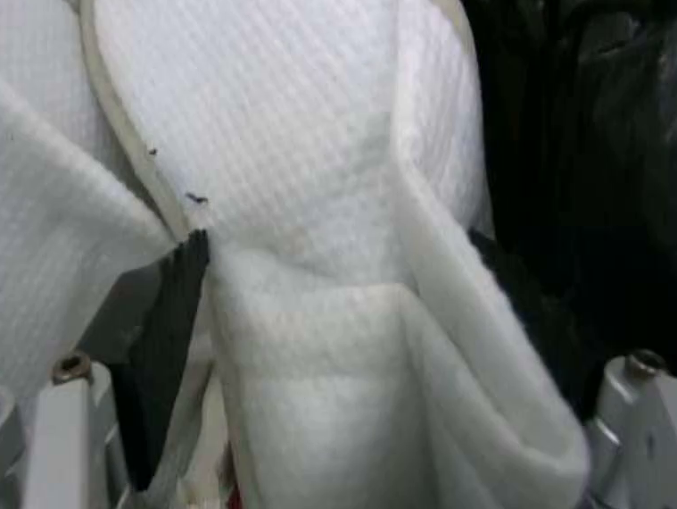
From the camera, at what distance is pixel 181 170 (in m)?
0.130

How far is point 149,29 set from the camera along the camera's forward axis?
136 millimetres

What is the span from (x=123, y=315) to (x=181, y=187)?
50mm

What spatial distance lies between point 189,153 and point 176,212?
1.4 cm

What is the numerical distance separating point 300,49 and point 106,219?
0.225 ft

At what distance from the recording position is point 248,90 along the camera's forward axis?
12.0cm

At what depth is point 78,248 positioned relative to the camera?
0.129m

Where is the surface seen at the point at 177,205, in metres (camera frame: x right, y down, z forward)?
(-0.049, -0.011, 0.130)

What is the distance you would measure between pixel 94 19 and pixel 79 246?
0.059 m

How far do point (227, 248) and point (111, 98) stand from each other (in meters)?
0.064

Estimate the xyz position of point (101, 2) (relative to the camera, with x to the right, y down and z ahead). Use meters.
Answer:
(-0.080, -0.064, 0.142)

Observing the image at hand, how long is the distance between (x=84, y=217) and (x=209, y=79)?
0.162ft

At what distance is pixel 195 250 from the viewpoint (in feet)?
0.372

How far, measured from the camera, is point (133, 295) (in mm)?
92

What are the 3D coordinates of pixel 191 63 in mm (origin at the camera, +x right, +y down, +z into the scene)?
(-45, -43, 130)

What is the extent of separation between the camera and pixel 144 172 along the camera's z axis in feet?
0.438

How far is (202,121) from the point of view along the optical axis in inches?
5.00

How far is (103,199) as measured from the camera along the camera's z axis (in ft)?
0.408
